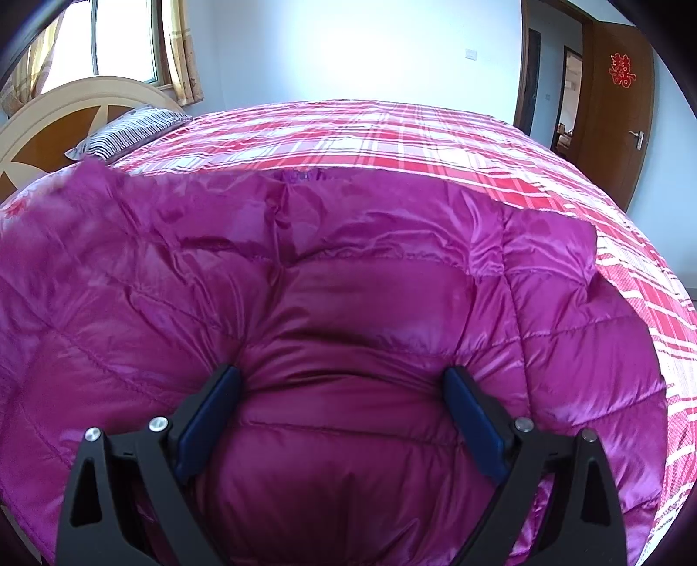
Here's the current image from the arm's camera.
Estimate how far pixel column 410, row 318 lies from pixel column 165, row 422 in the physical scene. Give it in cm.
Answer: They're about 11.3cm apart.
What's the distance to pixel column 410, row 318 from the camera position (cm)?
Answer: Its depth is about 12.5cm.
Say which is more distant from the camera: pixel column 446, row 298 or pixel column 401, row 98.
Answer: It's pixel column 401, row 98.
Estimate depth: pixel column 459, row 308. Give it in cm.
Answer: Somewhere near 12.9cm.
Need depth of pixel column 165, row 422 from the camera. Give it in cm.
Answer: The depth is 6.8cm.
